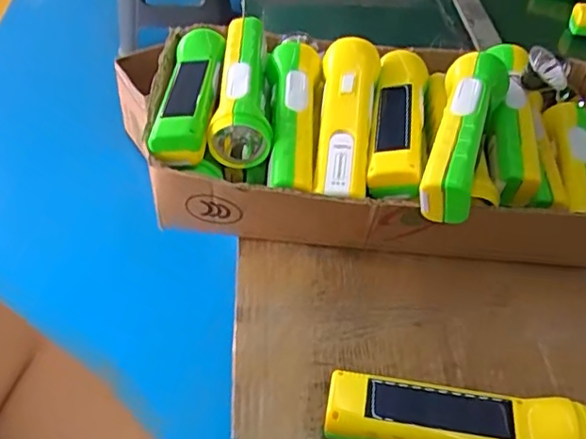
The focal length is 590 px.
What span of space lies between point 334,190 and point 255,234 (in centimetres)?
8.6

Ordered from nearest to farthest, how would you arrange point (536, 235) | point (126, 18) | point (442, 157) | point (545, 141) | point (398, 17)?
point (442, 157)
point (536, 235)
point (545, 141)
point (398, 17)
point (126, 18)

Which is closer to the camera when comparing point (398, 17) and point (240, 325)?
point (240, 325)

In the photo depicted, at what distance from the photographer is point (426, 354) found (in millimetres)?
444

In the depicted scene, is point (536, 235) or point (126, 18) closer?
point (536, 235)

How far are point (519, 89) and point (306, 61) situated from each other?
194 mm

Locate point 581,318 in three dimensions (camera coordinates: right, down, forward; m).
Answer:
(0.233, 0.080, 0.474)

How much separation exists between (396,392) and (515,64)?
323 mm

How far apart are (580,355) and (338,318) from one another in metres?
0.188

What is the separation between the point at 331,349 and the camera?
44.2cm

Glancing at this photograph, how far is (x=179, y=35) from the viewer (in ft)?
1.868

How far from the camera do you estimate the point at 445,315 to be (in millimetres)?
469

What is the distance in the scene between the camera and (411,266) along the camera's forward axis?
0.499m

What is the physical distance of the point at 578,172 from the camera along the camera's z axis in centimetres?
52.2

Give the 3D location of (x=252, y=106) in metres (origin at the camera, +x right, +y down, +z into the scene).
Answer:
(-0.033, -0.092, 0.479)

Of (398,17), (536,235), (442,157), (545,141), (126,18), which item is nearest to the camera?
(442,157)

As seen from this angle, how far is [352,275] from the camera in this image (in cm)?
49.0

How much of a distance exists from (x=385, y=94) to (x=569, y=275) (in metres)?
0.233

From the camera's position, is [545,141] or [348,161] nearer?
[348,161]

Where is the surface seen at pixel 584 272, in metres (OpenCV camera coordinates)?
(0.255, 0.046, 0.512)

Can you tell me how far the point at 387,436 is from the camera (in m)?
0.372

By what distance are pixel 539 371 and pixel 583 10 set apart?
1.934ft

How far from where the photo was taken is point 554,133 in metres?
0.572
